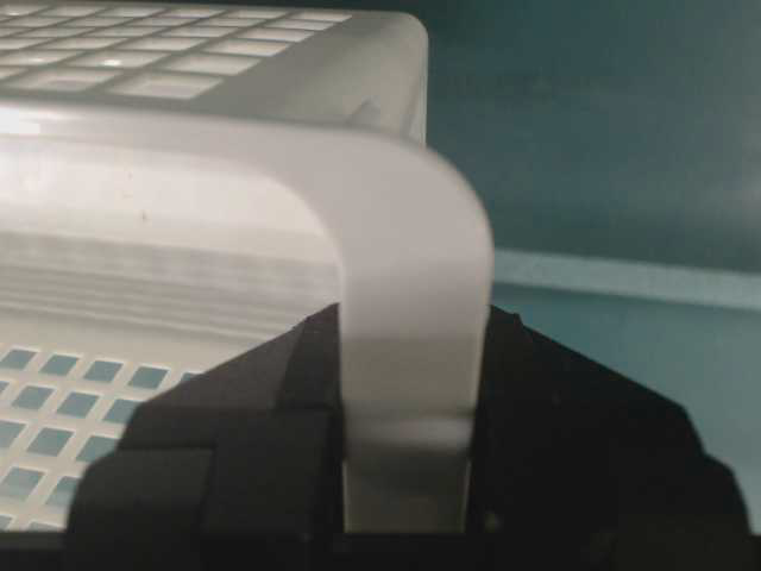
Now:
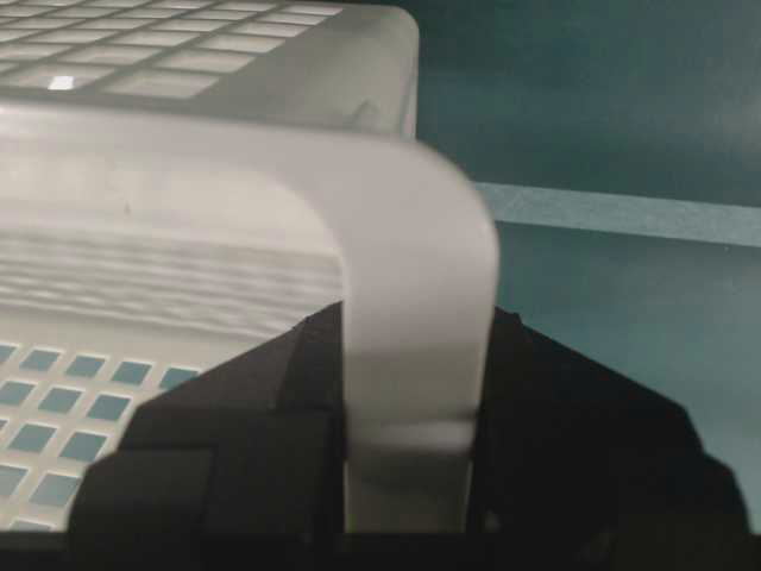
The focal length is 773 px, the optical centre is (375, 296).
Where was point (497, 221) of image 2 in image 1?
[509, 282]
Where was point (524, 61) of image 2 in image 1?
[533, 146]
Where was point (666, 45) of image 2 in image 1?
[659, 136]
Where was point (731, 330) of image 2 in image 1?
[721, 380]
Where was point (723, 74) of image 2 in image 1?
[710, 161]
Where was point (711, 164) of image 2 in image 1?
[700, 237]
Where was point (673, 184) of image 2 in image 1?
[667, 254]
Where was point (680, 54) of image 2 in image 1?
[671, 144]
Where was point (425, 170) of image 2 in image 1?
moved
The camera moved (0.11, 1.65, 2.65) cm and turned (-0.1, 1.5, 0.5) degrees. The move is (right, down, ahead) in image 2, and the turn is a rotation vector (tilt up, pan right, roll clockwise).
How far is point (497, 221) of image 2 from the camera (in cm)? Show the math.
In image 1: (509, 282)
Lens distortion: small
With the camera's turn undone = (509, 282) rotated by (0.1, -1.5, -0.5) degrees = (488, 280)
Shift in y = 280 − 221 = 59 px
Pixels from centre = 280 − 296 = -16 px
Depth = (focal length × move down − pixels from centre × move ahead) ÷ shift = (773 × 1.65 − (-16) × 2.65) ÷ 59 = (1275.45 − (-42.4)) ÷ 59 = 1317.85 ÷ 59 = 22.3 cm
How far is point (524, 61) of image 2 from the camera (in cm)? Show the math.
In image 1: (533, 146)
Lens distortion: small
With the camera's turn undone = (533, 146) rotated by (0.1, -1.5, -0.5) degrees = (511, 144)
Shift in y = 144 − 61 = 83 px
Pixels from centre = 144 − 296 = -152 px
Depth = (focal length × move down − pixels from centre × move ahead) ÷ shift = (773 × 1.65 − (-152) × 2.65) ÷ 83 = (1275.45 − (-402.8)) ÷ 83 = 1678.25 ÷ 83 = 20.2 cm
